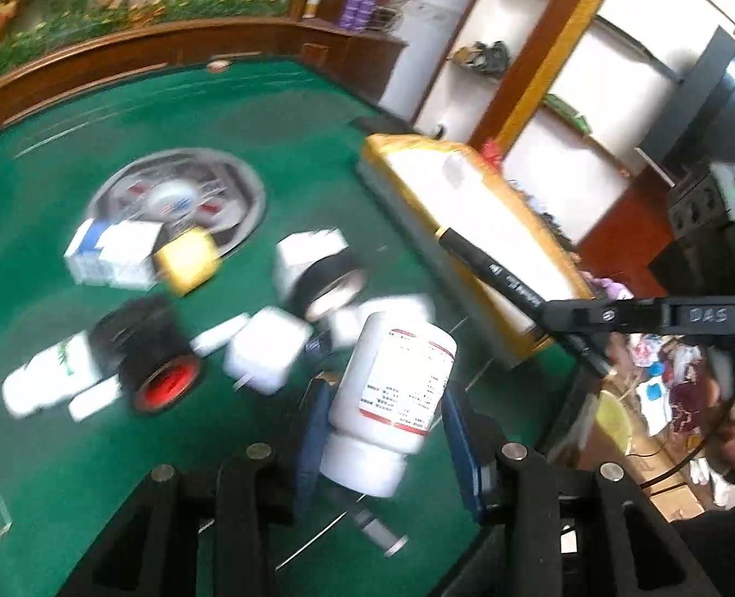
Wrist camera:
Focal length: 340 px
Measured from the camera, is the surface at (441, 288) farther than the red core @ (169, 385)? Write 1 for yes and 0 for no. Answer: 1
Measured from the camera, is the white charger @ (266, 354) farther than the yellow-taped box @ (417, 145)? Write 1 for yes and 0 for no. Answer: 0
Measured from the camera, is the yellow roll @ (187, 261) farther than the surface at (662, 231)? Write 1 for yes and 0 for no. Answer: 0
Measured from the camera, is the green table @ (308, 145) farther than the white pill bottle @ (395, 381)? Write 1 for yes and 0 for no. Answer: 1
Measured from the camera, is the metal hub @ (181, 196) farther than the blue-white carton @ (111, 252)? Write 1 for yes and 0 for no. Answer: 1
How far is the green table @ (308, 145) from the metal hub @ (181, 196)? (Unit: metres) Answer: About 0.182 m.
